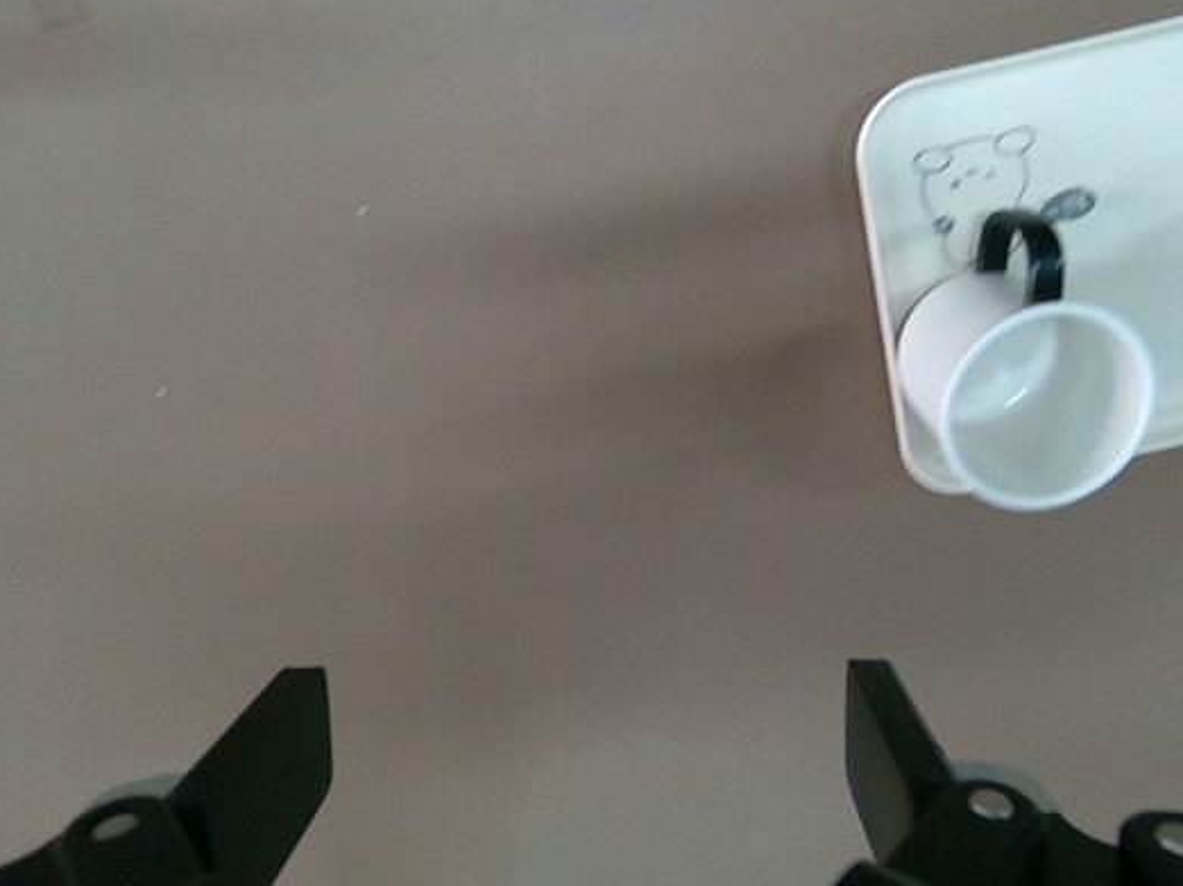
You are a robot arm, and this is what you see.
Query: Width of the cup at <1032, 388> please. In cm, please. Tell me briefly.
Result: The estimated width of the cup at <1032, 388> is 11.7 cm.
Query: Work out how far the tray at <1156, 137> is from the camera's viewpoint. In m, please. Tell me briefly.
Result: The tray at <1156, 137> is at a depth of 0.425 m.
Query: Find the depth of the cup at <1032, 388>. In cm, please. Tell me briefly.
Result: Seen from the camera, the cup at <1032, 388> lies at a depth of 46.5 cm.
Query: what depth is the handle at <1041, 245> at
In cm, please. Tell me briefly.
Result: In camera coordinates, the handle at <1041, 245> has a depth of 37.1 cm.
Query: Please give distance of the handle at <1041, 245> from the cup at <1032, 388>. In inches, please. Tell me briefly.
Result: The 3D distance between the handle at <1041, 245> and the cup at <1032, 388> comes to 4.7 in.
